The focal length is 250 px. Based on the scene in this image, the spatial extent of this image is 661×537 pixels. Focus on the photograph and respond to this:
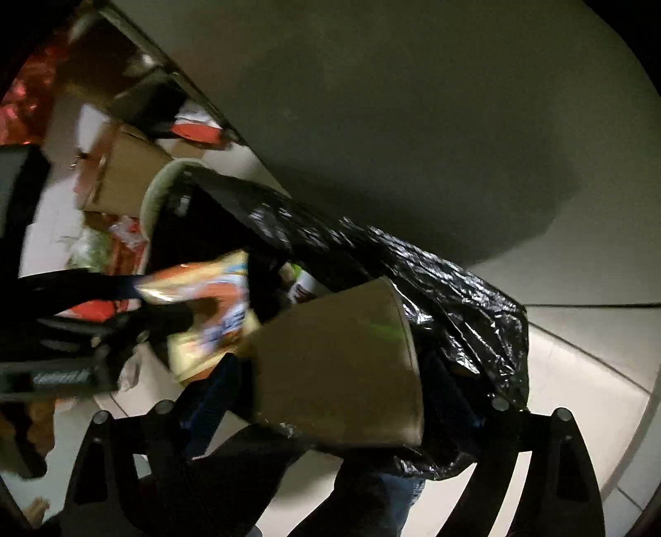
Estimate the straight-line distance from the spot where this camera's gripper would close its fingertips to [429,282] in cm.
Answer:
10.3

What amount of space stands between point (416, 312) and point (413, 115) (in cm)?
14.2

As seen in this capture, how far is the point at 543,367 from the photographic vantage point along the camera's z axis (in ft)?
1.505

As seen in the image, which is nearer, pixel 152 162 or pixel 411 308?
pixel 411 308

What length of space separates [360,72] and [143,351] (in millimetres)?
1000

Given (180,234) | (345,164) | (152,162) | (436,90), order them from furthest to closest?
1. (152,162)
2. (180,234)
3. (345,164)
4. (436,90)

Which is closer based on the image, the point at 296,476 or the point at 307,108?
the point at 307,108

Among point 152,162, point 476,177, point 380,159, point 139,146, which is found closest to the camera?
point 476,177

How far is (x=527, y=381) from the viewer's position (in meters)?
0.171

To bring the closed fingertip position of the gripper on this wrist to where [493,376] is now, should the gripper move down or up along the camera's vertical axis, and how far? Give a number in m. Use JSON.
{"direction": "down", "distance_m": 0.040}

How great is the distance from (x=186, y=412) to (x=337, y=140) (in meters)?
0.169

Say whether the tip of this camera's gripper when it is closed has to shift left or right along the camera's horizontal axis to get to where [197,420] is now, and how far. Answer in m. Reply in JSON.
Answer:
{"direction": "left", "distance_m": 0.047}

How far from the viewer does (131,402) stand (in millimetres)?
722

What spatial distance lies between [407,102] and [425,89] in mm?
14

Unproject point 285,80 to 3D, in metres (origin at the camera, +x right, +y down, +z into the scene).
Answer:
(-0.024, -0.104, 0.095)

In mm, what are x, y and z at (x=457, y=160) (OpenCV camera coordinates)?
(66, -66, 110)

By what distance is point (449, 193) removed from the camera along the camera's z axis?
152mm

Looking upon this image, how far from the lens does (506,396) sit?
0.568ft

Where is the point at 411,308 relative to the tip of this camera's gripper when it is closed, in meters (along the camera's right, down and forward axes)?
(0.061, -0.019, 0.063)

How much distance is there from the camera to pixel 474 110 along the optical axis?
6.8 cm

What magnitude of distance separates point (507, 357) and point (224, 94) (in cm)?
29.4

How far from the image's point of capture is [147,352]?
71.1cm

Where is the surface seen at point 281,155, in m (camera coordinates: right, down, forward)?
(-0.047, -0.121, 0.209)

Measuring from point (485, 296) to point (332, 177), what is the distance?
171 mm

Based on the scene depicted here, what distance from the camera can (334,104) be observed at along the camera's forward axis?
10.7 centimetres

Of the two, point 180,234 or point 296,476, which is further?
point 296,476

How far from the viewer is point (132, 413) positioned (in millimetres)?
721
